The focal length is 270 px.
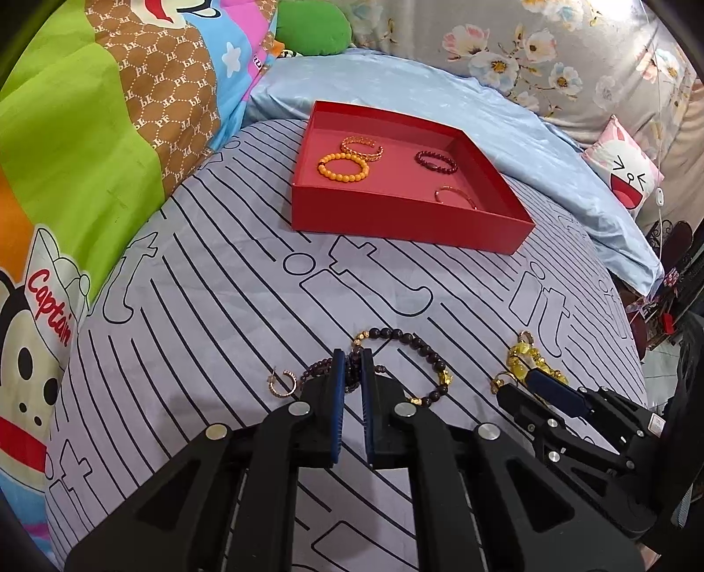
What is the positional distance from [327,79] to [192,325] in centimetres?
53.5

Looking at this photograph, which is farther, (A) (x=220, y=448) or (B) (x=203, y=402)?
(B) (x=203, y=402)

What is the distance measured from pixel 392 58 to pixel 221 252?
107.7cm

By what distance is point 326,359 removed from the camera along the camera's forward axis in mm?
171

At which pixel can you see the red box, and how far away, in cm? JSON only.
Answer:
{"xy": [408, 231], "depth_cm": 23.6}

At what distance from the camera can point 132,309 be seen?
158 millimetres

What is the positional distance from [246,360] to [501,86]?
1.332 m

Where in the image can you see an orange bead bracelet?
(343, 167)

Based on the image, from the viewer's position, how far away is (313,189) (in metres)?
0.193

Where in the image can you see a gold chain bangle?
[361, 147]

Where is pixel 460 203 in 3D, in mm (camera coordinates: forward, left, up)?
(305, -135, 102)

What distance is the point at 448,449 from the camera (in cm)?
5.8

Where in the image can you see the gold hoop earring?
[284,384]

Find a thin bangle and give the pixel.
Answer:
[455,196]

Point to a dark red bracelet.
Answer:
[436,160]

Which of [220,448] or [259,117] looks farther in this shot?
[259,117]

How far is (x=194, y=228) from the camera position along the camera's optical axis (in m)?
0.213

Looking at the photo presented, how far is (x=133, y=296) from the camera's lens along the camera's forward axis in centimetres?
16.4

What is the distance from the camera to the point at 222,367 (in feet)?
0.507

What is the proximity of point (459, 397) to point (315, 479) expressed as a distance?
112 mm

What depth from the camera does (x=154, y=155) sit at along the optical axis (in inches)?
7.73

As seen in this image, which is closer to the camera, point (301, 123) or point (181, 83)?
point (181, 83)

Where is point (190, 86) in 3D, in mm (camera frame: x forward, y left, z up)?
(212, 192, 237)
